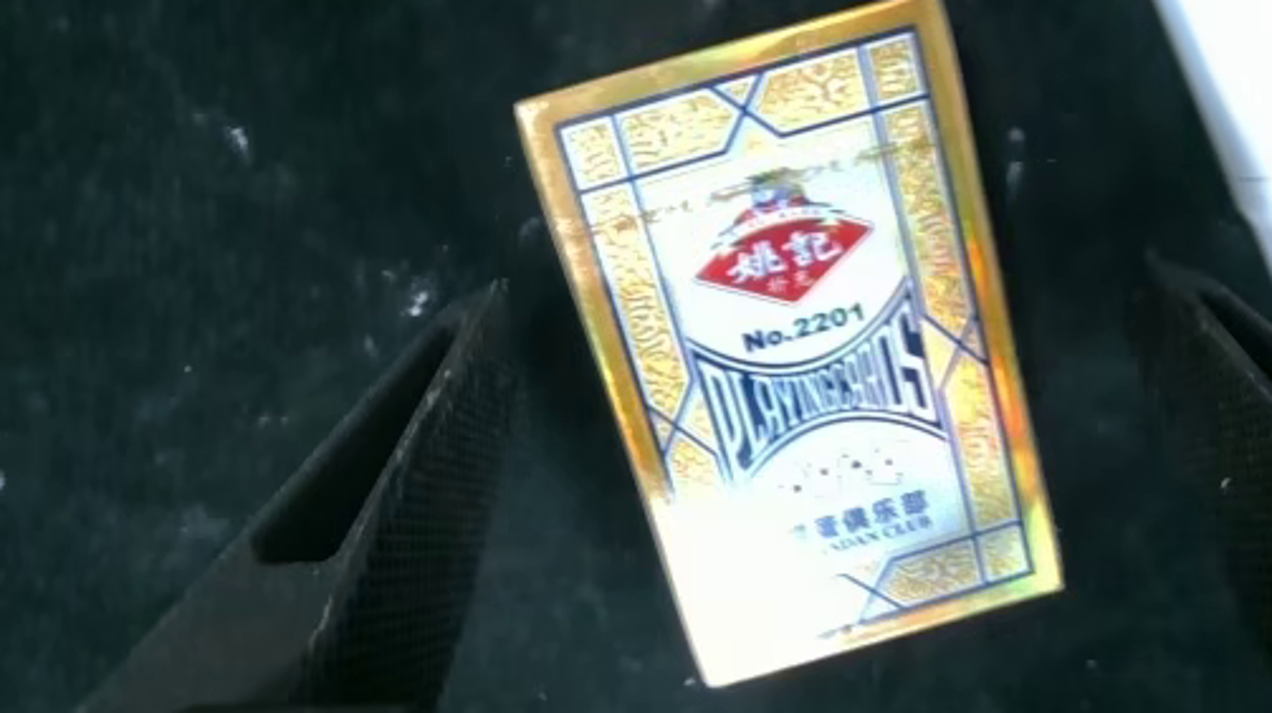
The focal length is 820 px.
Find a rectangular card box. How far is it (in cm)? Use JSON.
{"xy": [754, 170], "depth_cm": 11.5}
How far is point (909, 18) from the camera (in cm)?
11.3
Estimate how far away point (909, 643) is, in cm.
15.1
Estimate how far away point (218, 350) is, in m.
0.132
